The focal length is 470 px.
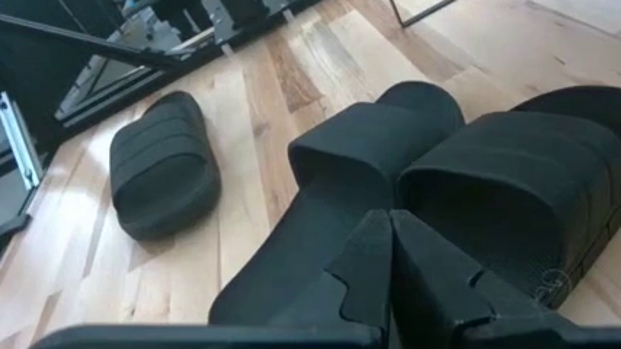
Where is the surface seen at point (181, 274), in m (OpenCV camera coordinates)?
(-0.100, 0.077, 0.383)

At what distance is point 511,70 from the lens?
1.227 feet

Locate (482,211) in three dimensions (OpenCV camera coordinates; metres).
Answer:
(0.085, 0.018, 0.229)

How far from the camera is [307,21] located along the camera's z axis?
0.68 metres

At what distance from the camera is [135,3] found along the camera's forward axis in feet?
3.43

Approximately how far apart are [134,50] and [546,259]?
2.220 ft

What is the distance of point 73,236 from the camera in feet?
1.69

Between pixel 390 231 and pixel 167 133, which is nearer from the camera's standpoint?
pixel 390 231

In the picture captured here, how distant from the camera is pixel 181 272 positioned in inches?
15.15

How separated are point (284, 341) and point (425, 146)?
10.38 inches

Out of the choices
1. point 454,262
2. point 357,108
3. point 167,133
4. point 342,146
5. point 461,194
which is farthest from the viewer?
point 167,133

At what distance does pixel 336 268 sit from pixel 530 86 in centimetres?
33.0

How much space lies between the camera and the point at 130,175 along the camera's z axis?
439mm

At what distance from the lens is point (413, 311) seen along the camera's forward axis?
0.08 m

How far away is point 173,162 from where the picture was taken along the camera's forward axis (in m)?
0.43

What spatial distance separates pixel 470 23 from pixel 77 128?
24.24 inches

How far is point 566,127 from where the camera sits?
0.23 m

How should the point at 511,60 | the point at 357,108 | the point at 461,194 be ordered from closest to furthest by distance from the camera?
1. the point at 461,194
2. the point at 357,108
3. the point at 511,60

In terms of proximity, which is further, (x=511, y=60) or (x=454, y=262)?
(x=511, y=60)

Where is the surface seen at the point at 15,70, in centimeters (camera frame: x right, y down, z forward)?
(-43.6, -15.5, 72.1)

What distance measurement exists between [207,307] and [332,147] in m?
0.15

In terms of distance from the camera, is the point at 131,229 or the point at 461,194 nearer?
the point at 461,194

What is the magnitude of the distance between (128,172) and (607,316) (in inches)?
15.19
